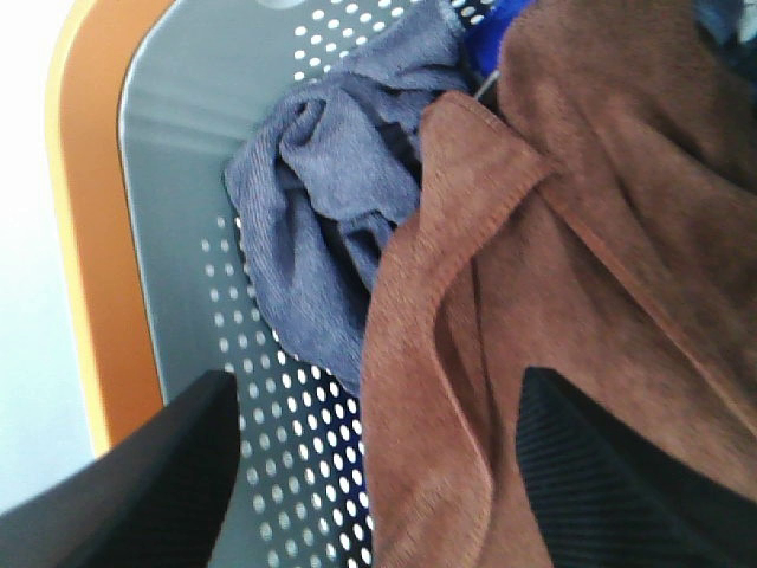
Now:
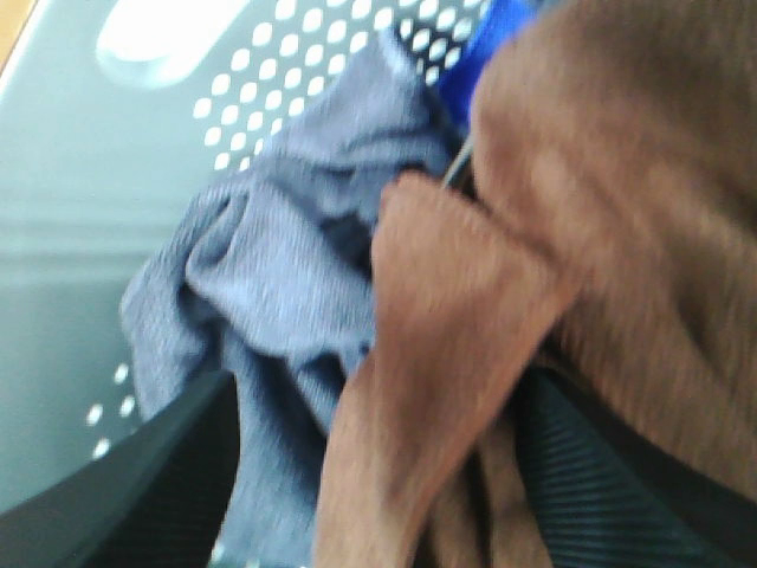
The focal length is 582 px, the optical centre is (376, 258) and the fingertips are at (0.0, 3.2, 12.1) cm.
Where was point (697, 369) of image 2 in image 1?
[629, 217]
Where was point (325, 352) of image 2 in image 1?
[365, 227]
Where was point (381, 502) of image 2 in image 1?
[419, 282]
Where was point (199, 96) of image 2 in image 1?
[300, 22]
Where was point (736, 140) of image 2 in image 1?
[662, 84]
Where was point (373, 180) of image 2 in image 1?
[415, 100]
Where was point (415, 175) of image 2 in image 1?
[456, 90]
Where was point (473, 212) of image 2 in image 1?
[494, 115]
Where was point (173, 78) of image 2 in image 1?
[287, 6]
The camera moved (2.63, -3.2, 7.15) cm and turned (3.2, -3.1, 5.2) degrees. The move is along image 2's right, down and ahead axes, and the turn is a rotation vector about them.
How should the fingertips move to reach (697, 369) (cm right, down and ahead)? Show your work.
Same point in image 1: (629, 217)
Lens distortion: small
With the camera's turn undone = (629, 217) rotated by (-3.2, 3.1, -5.2) degrees = (663, 224)
Disparity in y = 224 - 369 = -145 px
Pixels from centre = 224 - 258 = -34 px
Depth = (focal length * move down - pixels from centre * move ahead) / disparity = (582 * (-3.2) - (-34) * 7.15) / (-145) = (-1862.4 - (-243.1)) / (-145) = -1619.3 / (-145) = 11.2 cm
Right of the camera = (x - centre x) * depth / focal length = (697 - 376) * 11.2 / 582 = 6.2 cm
Down from the camera = (y - centre y) * depth / focal length = (369 - 258) * 11.2 / 582 = 2.1 cm
Offset = (right, down, depth) - fingertips = (6.2, 2.1, 11.2) - (0.0, 3.2, 12.1) = (6.2, -1.1, -0.9) cm
Between the fingers? no
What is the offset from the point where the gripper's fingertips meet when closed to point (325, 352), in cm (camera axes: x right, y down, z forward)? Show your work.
Same point in image 1: (365, 227)
Lens distortion: small
With the camera's turn undone = (365, 227) rotated by (-3.2, 3.1, -5.2) degrees = (395, 259)
Disparity in y = 259 - 352 = -93 px
Pixels from centre = 259 - 258 = 1 px
Depth = (focal length * move down - pixels from centre * move ahead) / disparity = (582 * (-3.2) - 1 * 7.15) / (-93) = (-1862.4 - 7.15) / (-93) = -1869.55 / (-93) = 20.1 cm
Right of the camera = (x - centre x) * depth / focal length = (325 - 376) * 20.1 / 582 = -1.8 cm
Down from the camera = (y - centre y) * depth / focal length = (352 - 258) * 20.1 / 582 = 3.2 cm
Offset = (right, down, depth) - fingertips = (-1.8, 3.2, 20.1) - (0.0, 3.2, 12.1) = (-1.8, 0.0, 8.0) cm
Between the fingers? no
